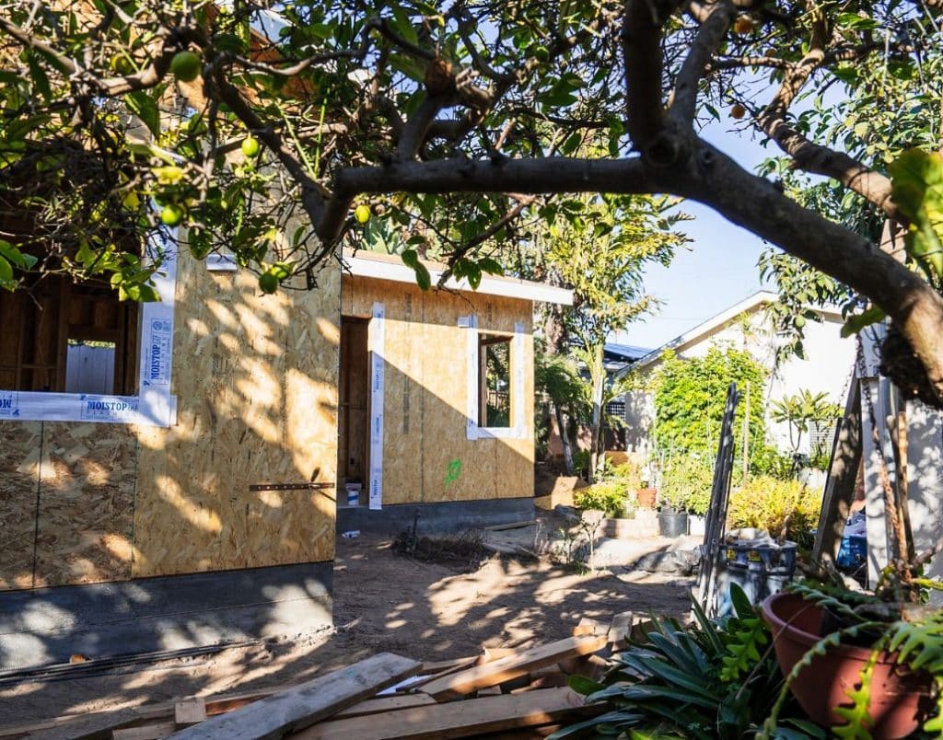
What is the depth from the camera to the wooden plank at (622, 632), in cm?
518.6
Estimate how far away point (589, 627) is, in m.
5.217
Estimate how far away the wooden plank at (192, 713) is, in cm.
395.1
